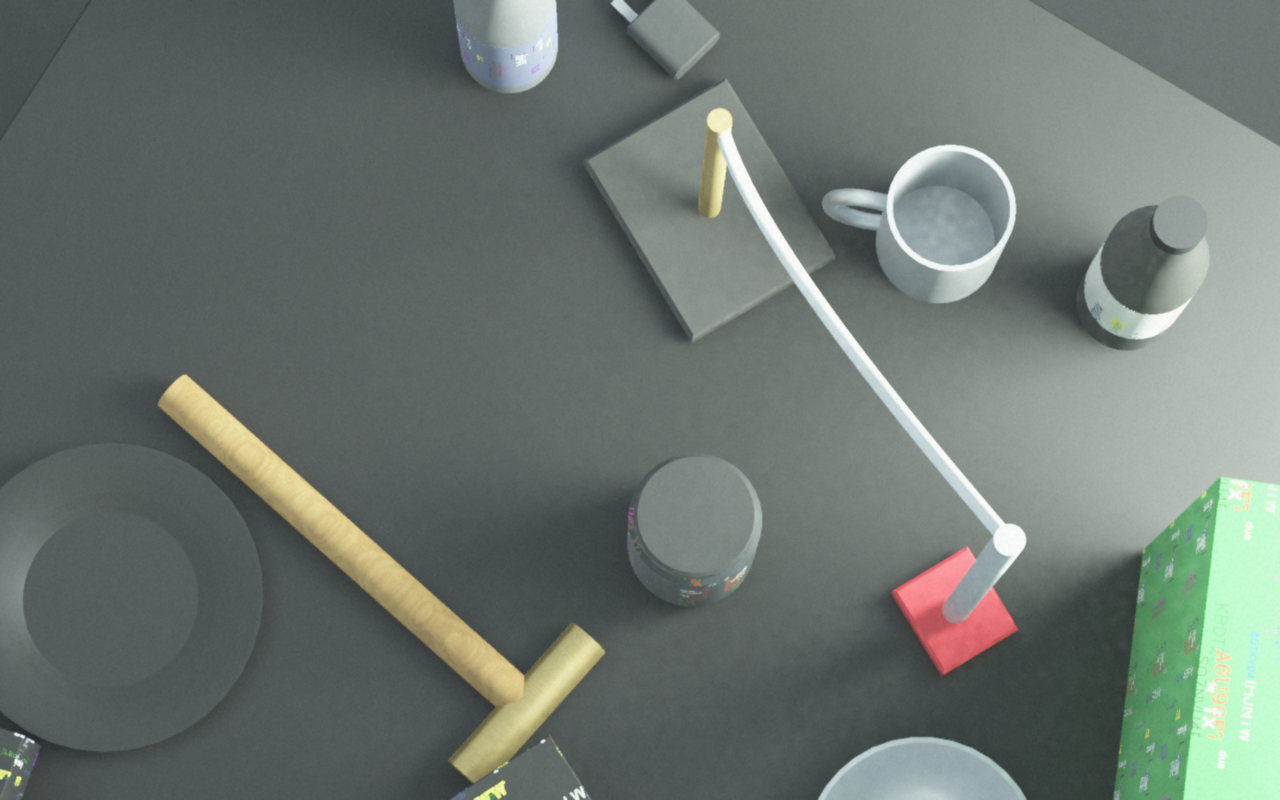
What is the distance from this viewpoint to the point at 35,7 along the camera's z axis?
10.110ft

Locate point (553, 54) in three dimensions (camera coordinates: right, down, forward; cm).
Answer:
(-5.3, -21.0, 238.3)

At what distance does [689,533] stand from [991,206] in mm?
299

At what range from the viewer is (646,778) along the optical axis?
2.33 meters

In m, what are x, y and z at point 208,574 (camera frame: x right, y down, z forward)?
(-0.258, 0.104, 2.344)

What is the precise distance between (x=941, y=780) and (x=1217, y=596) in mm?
318

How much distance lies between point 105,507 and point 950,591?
509mm

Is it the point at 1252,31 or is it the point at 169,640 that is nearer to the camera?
the point at 169,640

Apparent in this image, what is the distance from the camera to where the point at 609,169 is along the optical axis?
7.806ft

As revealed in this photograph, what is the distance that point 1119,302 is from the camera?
89.16 inches

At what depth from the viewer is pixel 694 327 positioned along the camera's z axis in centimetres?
236.4

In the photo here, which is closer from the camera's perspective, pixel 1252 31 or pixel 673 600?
pixel 673 600

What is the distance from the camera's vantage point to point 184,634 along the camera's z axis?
7.681ft

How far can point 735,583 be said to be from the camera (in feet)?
7.58

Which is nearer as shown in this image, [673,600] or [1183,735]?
[1183,735]

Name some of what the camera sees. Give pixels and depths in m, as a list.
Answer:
- bottle (1145, 274): 2.217 m
- hammer (396, 589): 2.325 m

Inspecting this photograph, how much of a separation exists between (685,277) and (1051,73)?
261mm

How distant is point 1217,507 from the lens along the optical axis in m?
2.06
